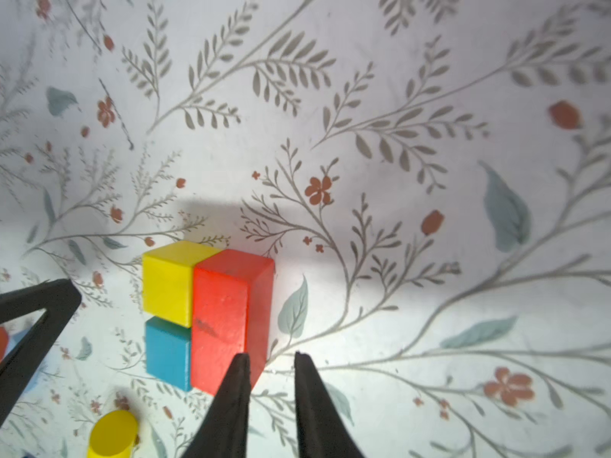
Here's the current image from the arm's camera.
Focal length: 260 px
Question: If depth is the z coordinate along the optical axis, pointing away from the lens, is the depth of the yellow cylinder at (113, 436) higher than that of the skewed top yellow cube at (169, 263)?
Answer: Yes

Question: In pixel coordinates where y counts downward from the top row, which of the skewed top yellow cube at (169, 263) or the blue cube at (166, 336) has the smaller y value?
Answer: The skewed top yellow cube

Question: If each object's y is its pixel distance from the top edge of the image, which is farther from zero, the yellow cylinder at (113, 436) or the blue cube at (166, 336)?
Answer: The yellow cylinder

